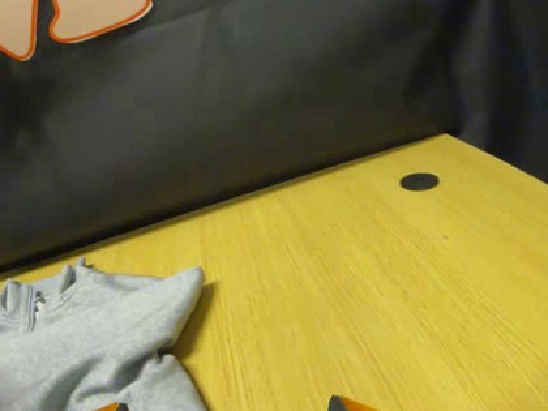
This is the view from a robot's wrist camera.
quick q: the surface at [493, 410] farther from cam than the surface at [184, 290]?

nope

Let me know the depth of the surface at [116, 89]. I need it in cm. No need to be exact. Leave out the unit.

57

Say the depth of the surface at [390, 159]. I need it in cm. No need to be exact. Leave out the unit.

67

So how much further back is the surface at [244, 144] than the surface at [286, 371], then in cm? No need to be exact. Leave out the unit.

32

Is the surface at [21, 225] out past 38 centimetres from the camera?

yep

